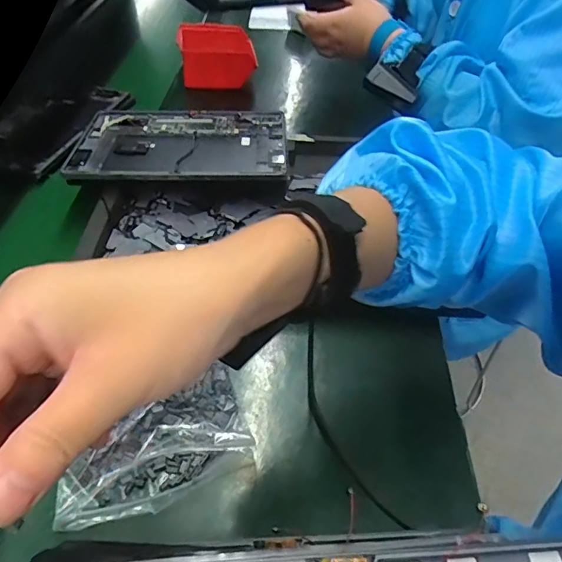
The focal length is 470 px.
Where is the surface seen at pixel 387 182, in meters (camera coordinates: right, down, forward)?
(0.059, -0.055, 0.260)

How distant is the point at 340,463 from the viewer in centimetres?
38.4

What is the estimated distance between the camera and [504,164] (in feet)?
0.964

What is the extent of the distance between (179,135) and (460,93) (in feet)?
1.134

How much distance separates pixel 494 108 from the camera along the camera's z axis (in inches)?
21.03

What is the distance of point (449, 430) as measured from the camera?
15.99 inches

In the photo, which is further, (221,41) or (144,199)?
(221,41)

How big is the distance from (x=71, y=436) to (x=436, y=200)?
20.1cm

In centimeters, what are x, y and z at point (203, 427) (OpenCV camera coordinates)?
(-6.4, 12.1, 38.6)

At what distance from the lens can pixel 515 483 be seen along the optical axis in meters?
1.061

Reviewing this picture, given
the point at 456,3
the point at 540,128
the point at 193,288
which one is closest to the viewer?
the point at 193,288

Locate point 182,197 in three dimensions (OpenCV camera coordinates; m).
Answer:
(-0.121, -0.103, 0.576)

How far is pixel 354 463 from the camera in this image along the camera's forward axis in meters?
0.384

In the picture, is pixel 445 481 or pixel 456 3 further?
pixel 456 3

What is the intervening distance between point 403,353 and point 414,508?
0.138 m

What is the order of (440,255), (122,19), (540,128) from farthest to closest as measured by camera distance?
(122,19) > (540,128) > (440,255)

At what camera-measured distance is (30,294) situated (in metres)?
0.154

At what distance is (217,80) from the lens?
2.636ft

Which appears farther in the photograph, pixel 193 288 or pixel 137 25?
pixel 137 25

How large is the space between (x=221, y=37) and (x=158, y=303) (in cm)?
80.7

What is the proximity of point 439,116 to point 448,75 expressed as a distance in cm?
5.2

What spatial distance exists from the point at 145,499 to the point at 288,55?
36.48 inches

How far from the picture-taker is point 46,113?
750 millimetres
